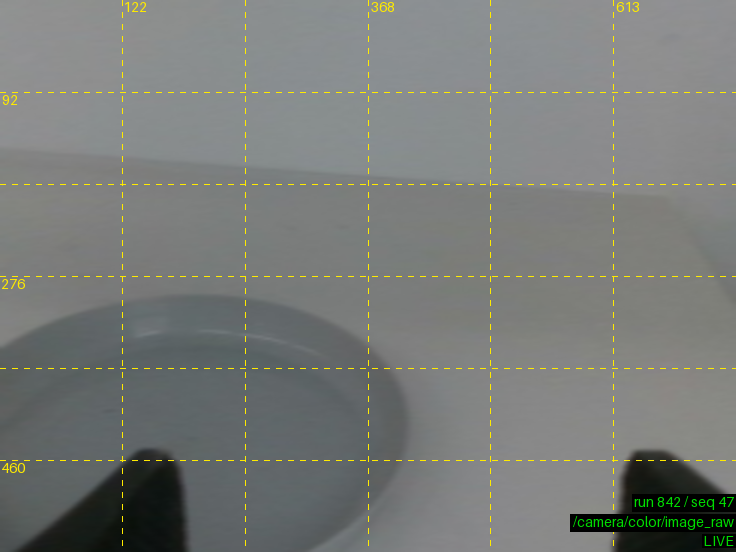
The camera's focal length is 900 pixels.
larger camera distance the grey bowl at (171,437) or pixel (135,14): Pixel (135,14)
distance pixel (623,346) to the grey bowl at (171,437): 24.4 centimetres
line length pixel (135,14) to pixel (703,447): 44.3 centimetres
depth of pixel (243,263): 52.7 centimetres
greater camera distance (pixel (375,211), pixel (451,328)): Pixel (375,211)
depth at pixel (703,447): 41.4 centimetres
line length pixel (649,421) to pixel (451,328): 11.2 centimetres
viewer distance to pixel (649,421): 42.9 centimetres
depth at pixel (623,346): 48.4 centimetres
